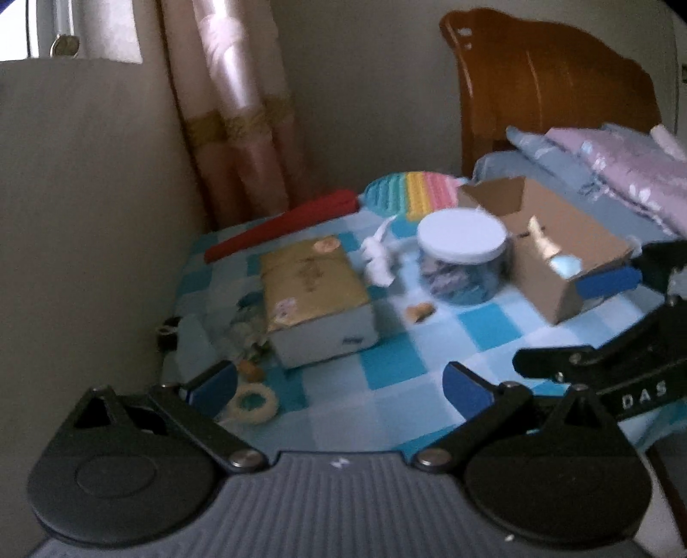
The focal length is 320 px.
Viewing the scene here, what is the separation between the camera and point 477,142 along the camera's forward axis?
40.82 inches

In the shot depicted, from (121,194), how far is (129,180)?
0.113 ft

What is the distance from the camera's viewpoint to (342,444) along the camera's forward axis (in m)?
0.23

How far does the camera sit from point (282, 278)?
30.8 centimetres

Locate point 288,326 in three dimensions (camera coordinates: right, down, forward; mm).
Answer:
(-43, 32, 260)

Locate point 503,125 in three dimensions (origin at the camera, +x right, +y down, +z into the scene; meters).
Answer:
(0.626, -0.624, 1.000)

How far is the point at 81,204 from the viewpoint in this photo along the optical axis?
21.9 cm

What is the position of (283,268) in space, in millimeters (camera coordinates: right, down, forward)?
(-58, -19, 320)

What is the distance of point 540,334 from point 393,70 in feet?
3.67

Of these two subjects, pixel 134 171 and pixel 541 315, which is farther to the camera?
pixel 134 171

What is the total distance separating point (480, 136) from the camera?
3.343 feet

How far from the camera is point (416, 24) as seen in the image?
88.3 cm

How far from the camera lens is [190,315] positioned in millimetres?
325

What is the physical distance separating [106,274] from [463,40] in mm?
1280

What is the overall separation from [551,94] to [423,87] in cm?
59.0

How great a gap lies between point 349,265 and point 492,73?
1137mm

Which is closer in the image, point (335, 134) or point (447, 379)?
point (447, 379)

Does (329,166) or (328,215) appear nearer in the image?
(328,215)

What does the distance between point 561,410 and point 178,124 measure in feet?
2.36

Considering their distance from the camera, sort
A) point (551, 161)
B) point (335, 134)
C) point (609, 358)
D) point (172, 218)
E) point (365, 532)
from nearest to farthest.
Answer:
1. point (365, 532)
2. point (609, 358)
3. point (172, 218)
4. point (551, 161)
5. point (335, 134)

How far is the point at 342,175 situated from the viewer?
121.4 centimetres

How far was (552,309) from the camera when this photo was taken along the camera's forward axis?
0.872 feet

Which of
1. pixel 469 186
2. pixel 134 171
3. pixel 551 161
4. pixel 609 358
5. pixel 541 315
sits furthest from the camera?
pixel 551 161
